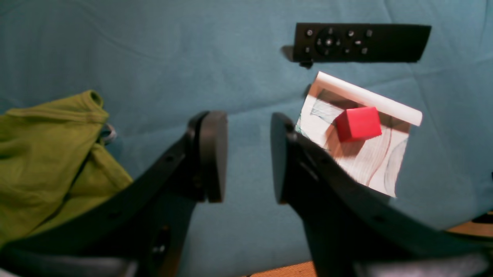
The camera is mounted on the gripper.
> For someone being photographed and looking back at this camera, is the black remote on their left or right? Return JSON.
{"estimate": "left"}
> If a horizontal line swept down the image from its top edge, which would it touch first, the red cube at pixel column 358, row 120 or the black remote? Return JSON.
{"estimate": "the black remote"}
